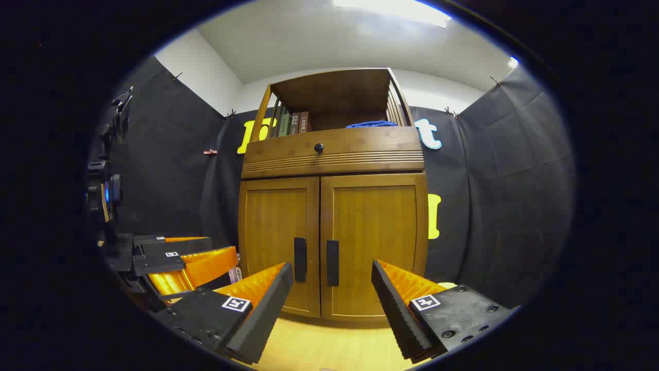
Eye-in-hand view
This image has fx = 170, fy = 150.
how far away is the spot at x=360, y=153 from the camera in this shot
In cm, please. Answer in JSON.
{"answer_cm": 42.9}
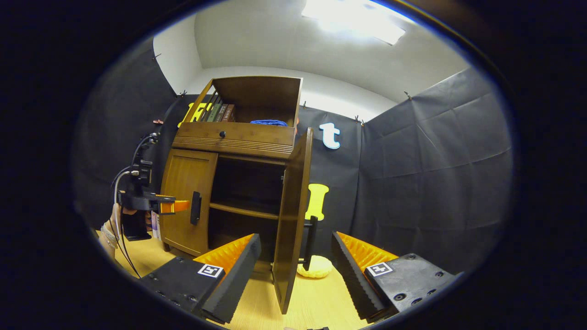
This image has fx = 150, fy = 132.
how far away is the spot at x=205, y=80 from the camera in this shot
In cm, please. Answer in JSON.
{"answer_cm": 144.0}
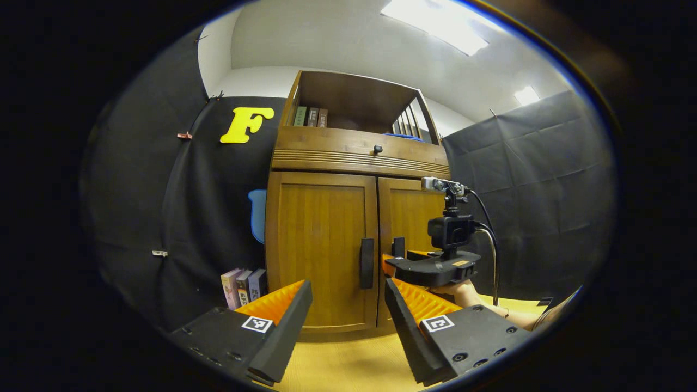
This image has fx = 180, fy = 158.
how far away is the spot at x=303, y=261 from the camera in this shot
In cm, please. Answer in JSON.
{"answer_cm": 37.9}
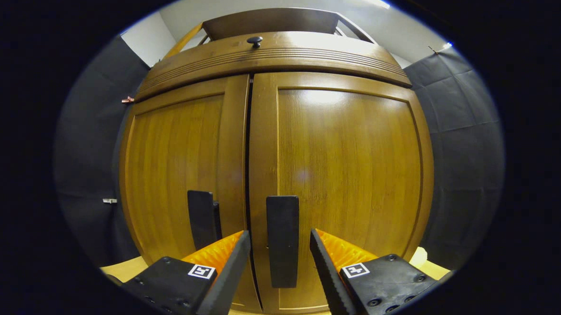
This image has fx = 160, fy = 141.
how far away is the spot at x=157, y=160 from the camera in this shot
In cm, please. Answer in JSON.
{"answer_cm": 17.7}
